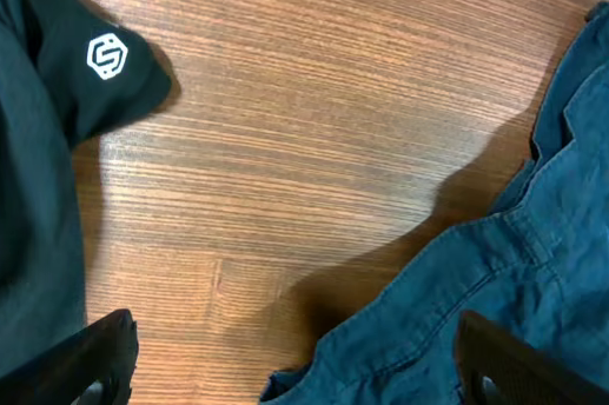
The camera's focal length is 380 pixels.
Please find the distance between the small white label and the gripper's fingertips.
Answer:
144 millimetres
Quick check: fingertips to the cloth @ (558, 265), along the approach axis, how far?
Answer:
129 millimetres
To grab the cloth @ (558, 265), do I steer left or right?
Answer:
right
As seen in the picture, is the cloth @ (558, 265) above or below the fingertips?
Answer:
above
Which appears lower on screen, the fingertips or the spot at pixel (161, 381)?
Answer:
the spot at pixel (161, 381)
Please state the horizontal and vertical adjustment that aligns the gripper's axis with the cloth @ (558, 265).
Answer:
168 millimetres to the right / 77 millimetres down
